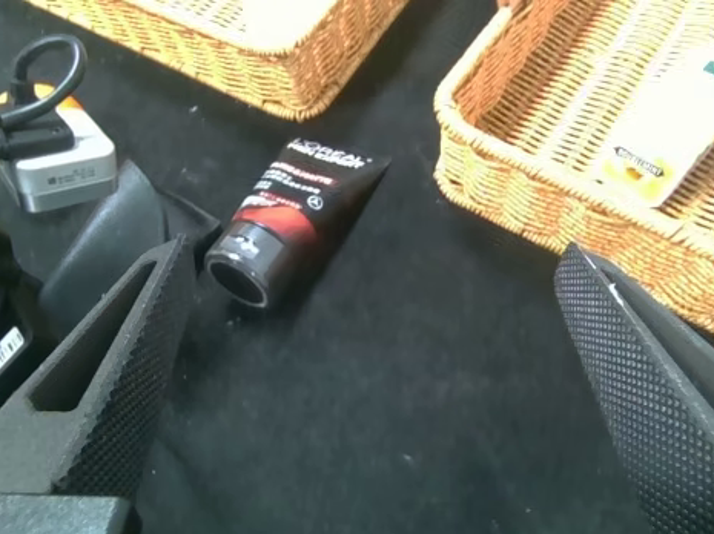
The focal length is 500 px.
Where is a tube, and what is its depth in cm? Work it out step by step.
Pixel: (298, 212)
Edge pixels: (255, 187), (333, 244)
Apparent size = √((333 − 255)² + (244 − 187)²) = 97 px
Physical size ≈ 6.0 cm
Depth = focal length × physical size / apparent size = 500 × 6.0 / 97 = 30.9 cm
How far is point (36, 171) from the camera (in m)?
0.21
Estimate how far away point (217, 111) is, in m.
0.38
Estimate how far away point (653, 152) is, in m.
0.25
